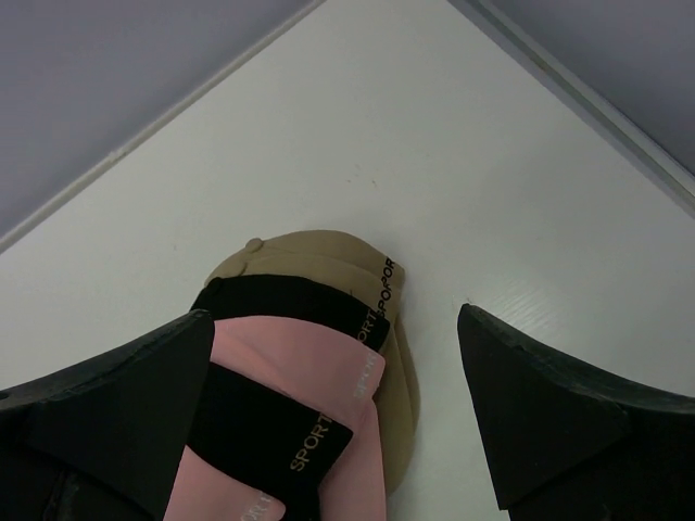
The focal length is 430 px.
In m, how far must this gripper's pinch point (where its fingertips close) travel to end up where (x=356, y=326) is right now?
0.214

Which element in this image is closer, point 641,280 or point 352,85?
point 641,280

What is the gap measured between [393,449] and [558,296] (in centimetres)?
19.9

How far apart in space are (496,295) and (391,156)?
0.192 m

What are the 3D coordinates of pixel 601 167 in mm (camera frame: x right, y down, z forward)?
(237, -90, 401)

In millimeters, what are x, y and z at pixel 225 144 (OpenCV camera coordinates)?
(-165, -157, 567)

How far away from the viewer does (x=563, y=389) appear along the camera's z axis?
0.078 meters

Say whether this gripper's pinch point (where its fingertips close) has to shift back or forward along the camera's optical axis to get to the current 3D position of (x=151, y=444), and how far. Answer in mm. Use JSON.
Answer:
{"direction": "back", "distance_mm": 44}

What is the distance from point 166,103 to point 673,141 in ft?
2.050

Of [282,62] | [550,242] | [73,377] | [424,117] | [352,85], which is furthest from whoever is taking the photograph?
[282,62]

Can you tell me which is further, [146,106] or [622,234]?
[146,106]

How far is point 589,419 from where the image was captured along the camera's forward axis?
6.9 cm

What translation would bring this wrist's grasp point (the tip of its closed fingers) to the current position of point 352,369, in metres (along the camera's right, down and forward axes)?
(0.007, 0.065, 0.193)

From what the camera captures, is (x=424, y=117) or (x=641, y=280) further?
(x=424, y=117)

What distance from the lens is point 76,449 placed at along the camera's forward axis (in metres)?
0.077

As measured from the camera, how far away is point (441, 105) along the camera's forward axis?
477mm

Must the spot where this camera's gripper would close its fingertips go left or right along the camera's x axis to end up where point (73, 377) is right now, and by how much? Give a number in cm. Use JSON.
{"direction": "left", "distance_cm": 5.2}

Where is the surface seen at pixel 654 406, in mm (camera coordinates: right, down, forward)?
(47, 22, 65)

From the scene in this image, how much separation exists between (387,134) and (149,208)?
33.3 centimetres

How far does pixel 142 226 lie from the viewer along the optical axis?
569mm

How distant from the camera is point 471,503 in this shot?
350 mm

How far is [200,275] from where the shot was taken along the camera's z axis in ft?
1.683

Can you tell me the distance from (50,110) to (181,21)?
208 millimetres

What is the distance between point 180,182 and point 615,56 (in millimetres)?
512

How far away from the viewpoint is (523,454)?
95 mm

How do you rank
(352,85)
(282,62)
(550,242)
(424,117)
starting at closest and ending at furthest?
(550,242) → (424,117) → (352,85) → (282,62)

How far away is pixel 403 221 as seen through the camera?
0.449 m
